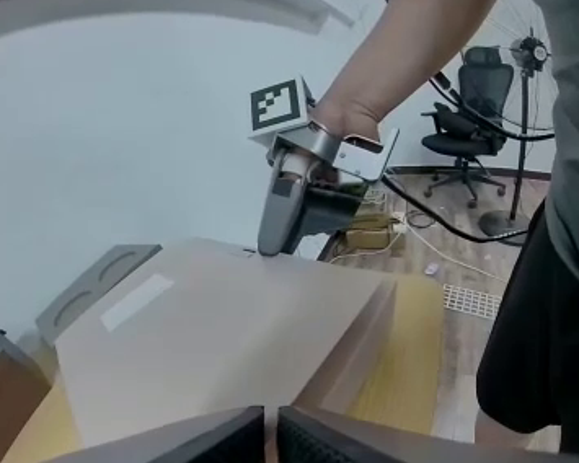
Estimate the camera's range to point 413,248. In cm, please. -> Point 413,248 sits about 142.0 cm away.
If I'm looking through this camera, how far away is point 464,310? In cm, please. -> Roughly 96.4 cm.
Report the depth value at point 80,90. In cm, please. -> About 41.3 cm from the camera.
